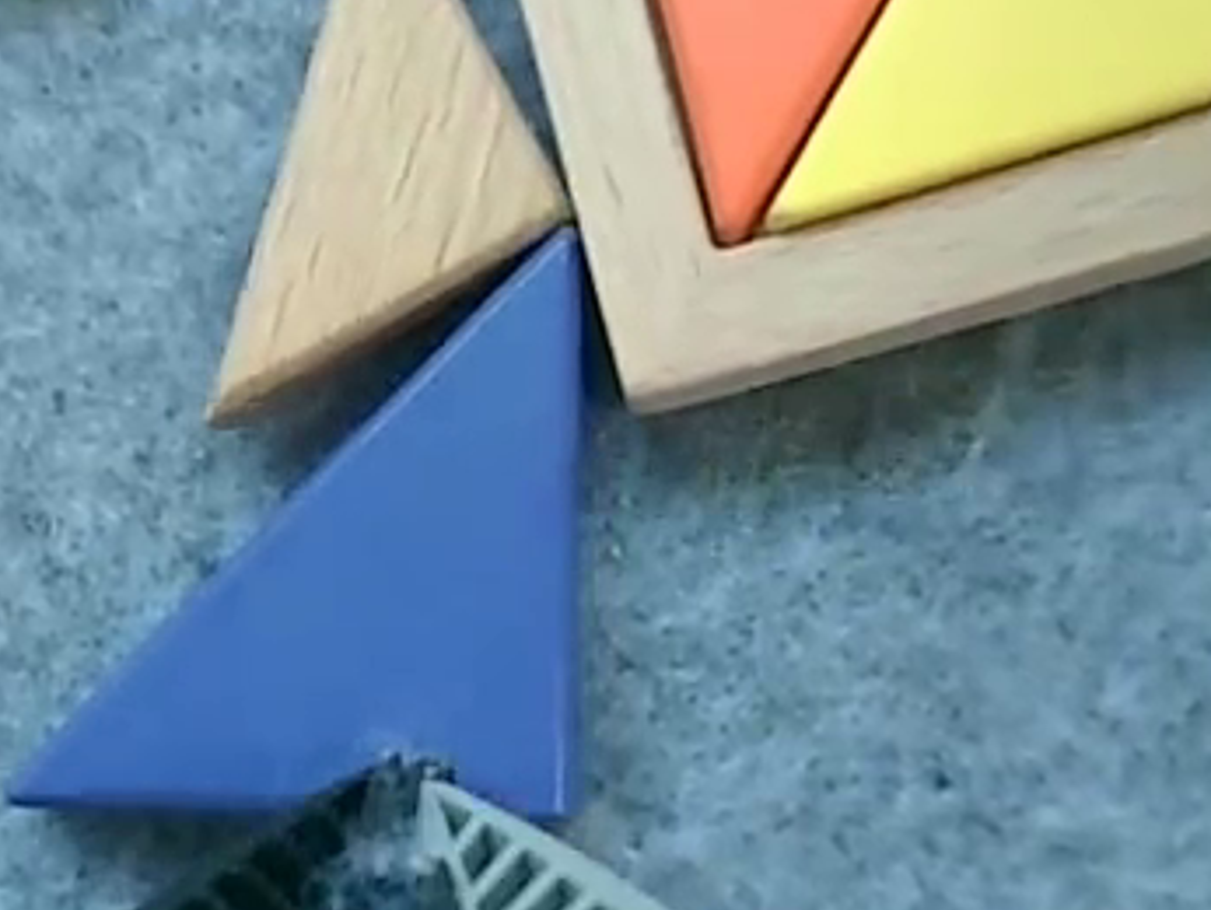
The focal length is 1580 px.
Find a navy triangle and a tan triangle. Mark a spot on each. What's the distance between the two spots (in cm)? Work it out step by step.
Navy triangle: at (365, 589), depth ≈ 12.2 cm
Tan triangle: at (397, 152), depth ≈ 12.5 cm
Difference in the image plane ≈ 3.5 cm
Depth difference = 12.5 - 12.2 = 0.3 cm
Straight-line distance = √(difference in the image plane² + depth difference²) = √(3.5² + 0.3²) = 3.5 cm
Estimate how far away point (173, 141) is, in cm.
13.7
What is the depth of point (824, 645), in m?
0.126
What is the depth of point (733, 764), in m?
0.127
